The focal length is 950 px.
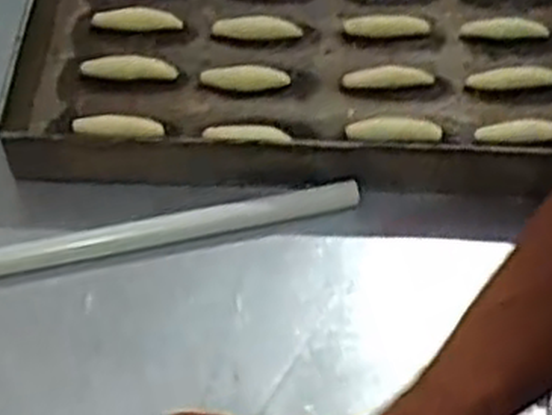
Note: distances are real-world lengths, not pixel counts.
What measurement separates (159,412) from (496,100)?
0.394 metres

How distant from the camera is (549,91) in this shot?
81.8 centimetres

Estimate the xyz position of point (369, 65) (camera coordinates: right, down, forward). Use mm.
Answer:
(80, -121, 816)

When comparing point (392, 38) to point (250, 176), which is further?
point (392, 38)

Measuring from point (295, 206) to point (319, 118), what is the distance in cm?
9.2

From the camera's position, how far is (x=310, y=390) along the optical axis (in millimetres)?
645

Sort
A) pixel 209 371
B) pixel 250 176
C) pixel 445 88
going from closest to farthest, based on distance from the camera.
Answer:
pixel 209 371, pixel 250 176, pixel 445 88

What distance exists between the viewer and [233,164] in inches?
28.10

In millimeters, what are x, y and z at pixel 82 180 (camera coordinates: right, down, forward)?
(-148, -20, 731)

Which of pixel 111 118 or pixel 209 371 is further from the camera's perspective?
pixel 111 118

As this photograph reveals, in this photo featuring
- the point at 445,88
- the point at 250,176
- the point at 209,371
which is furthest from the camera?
the point at 445,88

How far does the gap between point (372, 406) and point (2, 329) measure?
26.4 centimetres

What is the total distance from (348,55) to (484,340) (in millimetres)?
362

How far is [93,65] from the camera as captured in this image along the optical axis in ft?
2.619

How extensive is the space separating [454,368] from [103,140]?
331 millimetres

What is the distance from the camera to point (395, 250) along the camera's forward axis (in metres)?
0.708

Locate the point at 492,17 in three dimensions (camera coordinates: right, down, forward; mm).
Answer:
(196, -172, 863)

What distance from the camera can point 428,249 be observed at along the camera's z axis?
706mm

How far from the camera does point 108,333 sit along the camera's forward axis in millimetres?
662

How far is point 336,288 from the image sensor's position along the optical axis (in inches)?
27.09

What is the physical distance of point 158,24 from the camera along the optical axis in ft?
2.739

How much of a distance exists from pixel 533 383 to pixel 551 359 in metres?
0.018

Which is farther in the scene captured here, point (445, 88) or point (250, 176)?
point (445, 88)
